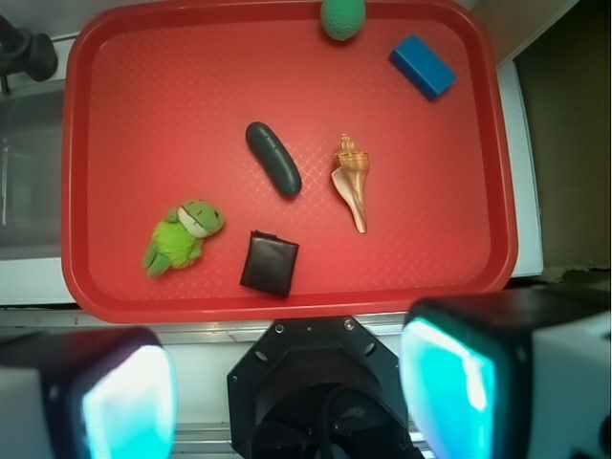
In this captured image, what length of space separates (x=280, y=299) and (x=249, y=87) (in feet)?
0.66

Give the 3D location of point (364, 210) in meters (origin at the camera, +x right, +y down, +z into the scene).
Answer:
(0.066, -0.021, 0.282)

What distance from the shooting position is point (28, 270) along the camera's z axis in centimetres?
28.8

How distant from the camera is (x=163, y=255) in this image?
0.862ft

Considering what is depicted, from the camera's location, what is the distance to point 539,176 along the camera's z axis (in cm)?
29.8

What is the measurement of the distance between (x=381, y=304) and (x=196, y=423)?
0.20m

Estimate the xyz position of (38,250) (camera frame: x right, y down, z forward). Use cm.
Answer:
(-24.4, 1.5, 28.9)

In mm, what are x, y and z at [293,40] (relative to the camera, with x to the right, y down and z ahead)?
(2, -188, 300)

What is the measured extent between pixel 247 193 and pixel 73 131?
0.568 feet

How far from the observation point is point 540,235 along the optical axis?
0.30 m

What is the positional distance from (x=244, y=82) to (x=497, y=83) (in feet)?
0.80

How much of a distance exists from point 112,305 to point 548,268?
41.7 centimetres

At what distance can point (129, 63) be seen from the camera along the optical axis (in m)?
0.30

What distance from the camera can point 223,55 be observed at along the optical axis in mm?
298

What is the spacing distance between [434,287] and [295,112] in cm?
21.0

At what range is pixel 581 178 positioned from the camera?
255 mm

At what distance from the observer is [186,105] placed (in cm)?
29.5

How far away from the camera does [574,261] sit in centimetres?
26.8
